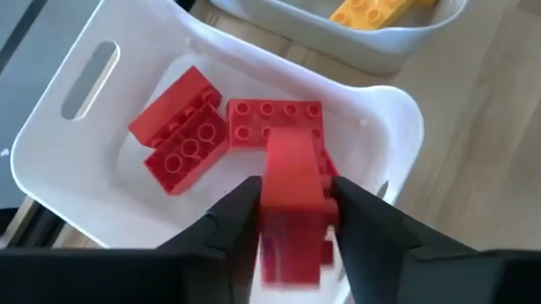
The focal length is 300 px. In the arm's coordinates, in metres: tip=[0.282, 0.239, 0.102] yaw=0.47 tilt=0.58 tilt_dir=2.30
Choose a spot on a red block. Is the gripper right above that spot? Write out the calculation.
Red block: pixel (293, 197)
Going straight down, the gripper lands at: (300, 191)
Gap right in the picture ≈ 0.000 m
Gap up in the picture ≈ -0.003 m
Picture right, in the arm's axes = (cos(yaw), sin(yaw)) = (cos(0.47), sin(0.47)) = (0.892, 0.453)
Picture up, in the arm's axes = (-sin(yaw), cos(yaw)) = (-0.453, 0.892)
Move = gap right × picture right + gap up × picture up = 0.000 × (0.892, 0.453) + (-0.003) × (-0.453, 0.892) = (0.001, -0.003) m
Goal = tip + move = (0.282, 0.239) + (0.001, -0.003) = (0.283, 0.236) m
Distance to move = √(0.001² + (-0.003)²) = 0.003 m
Lined up (within 0.02 m)? 0.003 < 0.02, so yes
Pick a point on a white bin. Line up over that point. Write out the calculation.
White bin: pixel (84, 117)
Going straight down, the gripper lands at: (300, 191)
Gap right in the picture ≈ -0.158 m
Gap up in the picture ≈ 0.056 m
Picture right, in the arm's axes = (cos(yaw), sin(yaw)) = (cos(0.47), sin(0.47)) = (0.892, 0.453)
Picture up, in the arm's axes = (-sin(yaw), cos(yaw)) = (-0.453, 0.892)
Move = gap right × picture right + gap up × picture up = -0.158 × (0.892, 0.453) + 0.056 × (-0.453, 0.892) = (-0.166, -0.022) m
Goal = tip + move = (0.282, 0.239) + (-0.166, -0.022) = (0.116, 0.217) m
Distance to move = √((-0.166)² + (-0.022)²) = 0.167 m
Lined up before moving (within 0.02 m)? 0.167 ≥ 0.02, so no
